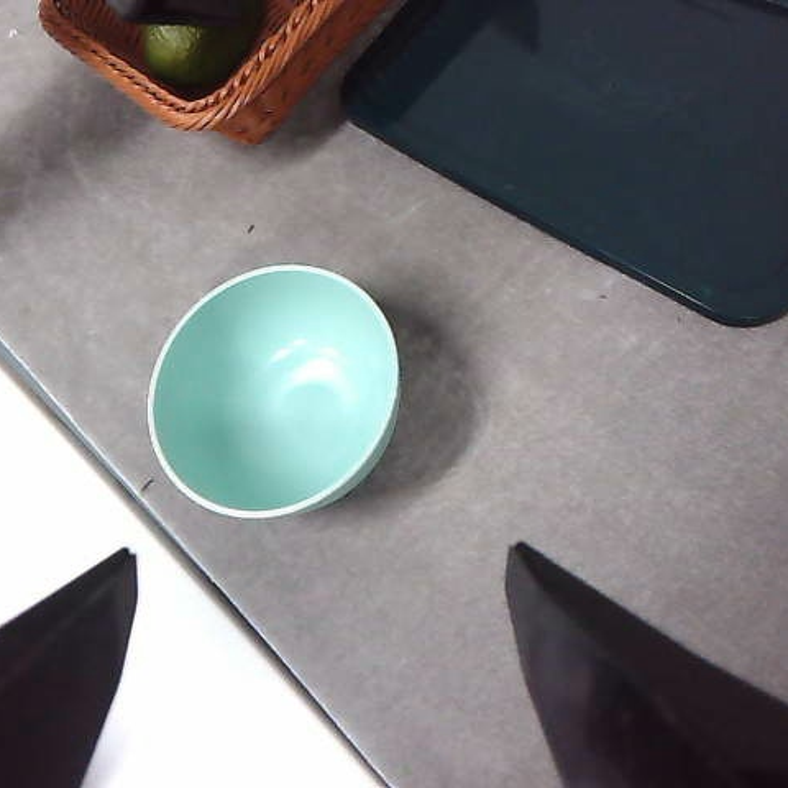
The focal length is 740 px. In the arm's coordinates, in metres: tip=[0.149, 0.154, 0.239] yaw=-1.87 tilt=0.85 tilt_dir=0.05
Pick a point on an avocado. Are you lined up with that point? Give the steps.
Avocado: at (191, 50)
Where the gripper would land if it went straight down: (507, 663)
Offset right in the image: about -0.147 m
Offset up in the image: about 0.344 m
Image right, in the arm's axes = (cos(yaw), sin(yaw)) = (cos(-1.87), sin(-1.87)) = (-0.295, -0.956)
Image up, in the arm's axes = (-sin(yaw), cos(yaw)) = (0.956, -0.295)
Move = offset right * image right + offset up * image up = -0.147 * (-0.295, -0.956) + 0.344 * (0.956, -0.295) = (0.372, 0.039) m
Target = tip + move = (0.149, 0.154) + (0.372, 0.039) = (0.521, 0.193) m
Distance to move = sqrt(0.372^2 + 0.039^2) = 0.374 m
Lined up (within 0.02 m)? 0.374 >= 0.02, so no
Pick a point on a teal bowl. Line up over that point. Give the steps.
Teal bowl: at (274, 391)
Where the gripper would land if it went straight down: (507, 663)
Offset right in the image: about -0.105 m
Offset up in the image: about 0.134 m
Image right, in the arm's axes = (cos(yaw), sin(yaw)) = (cos(-1.87), sin(-1.87)) = (-0.295, -0.956)
Image up, in the arm's axes = (-sin(yaw), cos(yaw)) = (0.956, -0.295)
Move = offset right * image right + offset up * image up = -0.105 * (-0.295, -0.956) + 0.134 * (0.956, -0.295) = (0.159, 0.061) m
Target = tip + move = (0.149, 0.154) + (0.159, 0.061) = (0.308, 0.215) m
Distance to move = sqrt(0.159^2 + 0.061^2) = 0.170 m
Lined up to begin with (within 0.02 m)? 0.170 >= 0.02, so no
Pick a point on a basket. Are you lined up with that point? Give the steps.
Basket: at (258, 74)
Where the gripper would land if it went straight down: (507, 663)
Offset right in the image: about -0.091 m
Offset up in the image: about 0.285 m
Image right, in the arm's axes = (cos(yaw), sin(yaw)) = (cos(-1.87), sin(-1.87)) = (-0.295, -0.956)
Image up, in the arm's axes = (-sin(yaw), cos(yaw)) = (0.956, -0.295)
Move = offset right * image right + offset up * image up = -0.091 * (-0.295, -0.956) + 0.285 * (0.956, -0.295) = (0.299, 0.003) m
Target = tip + move = (0.149, 0.154) + (0.299, 0.003) = (0.448, 0.157) m
Distance to move = sqrt(0.299^2 + 0.003^2) = 0.299 m
Lined up (within 0.02 m)? 0.299 >= 0.02, so no
